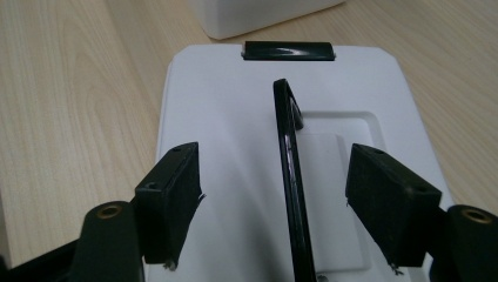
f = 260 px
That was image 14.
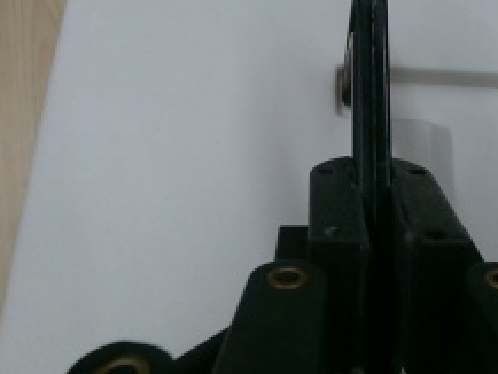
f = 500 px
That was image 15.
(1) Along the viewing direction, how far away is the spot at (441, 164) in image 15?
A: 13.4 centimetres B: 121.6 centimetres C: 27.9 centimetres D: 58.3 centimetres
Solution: A
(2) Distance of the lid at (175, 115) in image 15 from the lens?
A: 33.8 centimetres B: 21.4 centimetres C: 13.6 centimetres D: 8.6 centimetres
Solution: C
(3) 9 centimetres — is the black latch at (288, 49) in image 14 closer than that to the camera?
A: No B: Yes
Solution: A
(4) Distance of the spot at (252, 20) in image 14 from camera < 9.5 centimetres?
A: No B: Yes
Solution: A
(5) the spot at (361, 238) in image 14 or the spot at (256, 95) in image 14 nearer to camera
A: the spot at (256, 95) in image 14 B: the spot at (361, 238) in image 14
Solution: B
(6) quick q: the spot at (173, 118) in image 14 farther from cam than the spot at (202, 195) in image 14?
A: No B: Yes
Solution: B
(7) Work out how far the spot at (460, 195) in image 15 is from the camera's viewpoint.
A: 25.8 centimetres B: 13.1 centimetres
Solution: B
